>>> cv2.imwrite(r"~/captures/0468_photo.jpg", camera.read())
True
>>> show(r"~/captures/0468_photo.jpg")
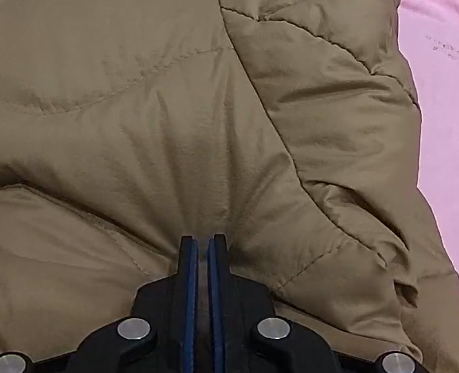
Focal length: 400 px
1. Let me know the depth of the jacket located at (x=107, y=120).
approximately 12.0 cm
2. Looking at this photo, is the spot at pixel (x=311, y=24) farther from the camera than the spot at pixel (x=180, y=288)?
yes
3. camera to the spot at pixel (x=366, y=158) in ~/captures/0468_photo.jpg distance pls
approximately 11.3 cm
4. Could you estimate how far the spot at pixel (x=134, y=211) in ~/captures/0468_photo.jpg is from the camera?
approximately 11.8 cm
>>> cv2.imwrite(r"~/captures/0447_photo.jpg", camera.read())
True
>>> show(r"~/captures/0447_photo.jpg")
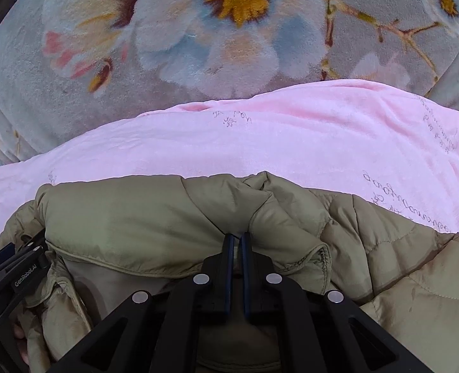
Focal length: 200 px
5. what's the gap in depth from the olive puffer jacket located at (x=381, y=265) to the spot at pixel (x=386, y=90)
approximately 9.0 cm
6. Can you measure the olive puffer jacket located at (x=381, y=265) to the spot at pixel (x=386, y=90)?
approximately 22.3 cm
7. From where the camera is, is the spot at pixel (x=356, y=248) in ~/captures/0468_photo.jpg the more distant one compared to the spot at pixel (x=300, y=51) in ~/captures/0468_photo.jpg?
no
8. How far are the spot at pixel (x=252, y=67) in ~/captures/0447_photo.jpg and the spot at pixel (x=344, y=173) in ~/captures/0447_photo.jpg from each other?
approximately 17.1 cm
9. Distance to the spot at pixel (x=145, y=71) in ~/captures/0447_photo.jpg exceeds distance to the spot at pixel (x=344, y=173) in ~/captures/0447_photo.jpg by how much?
approximately 7.3 cm
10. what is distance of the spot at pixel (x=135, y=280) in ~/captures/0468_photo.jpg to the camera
approximately 10.9 cm
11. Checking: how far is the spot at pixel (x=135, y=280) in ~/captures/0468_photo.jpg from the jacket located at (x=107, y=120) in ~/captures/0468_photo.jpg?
approximately 5.0 cm
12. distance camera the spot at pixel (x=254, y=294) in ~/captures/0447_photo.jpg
approximately 6.4 cm
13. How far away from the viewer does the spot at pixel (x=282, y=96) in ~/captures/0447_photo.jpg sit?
approximately 19.5 cm
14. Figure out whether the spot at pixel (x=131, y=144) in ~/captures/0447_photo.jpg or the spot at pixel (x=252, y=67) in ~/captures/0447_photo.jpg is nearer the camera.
the spot at pixel (x=131, y=144) in ~/captures/0447_photo.jpg
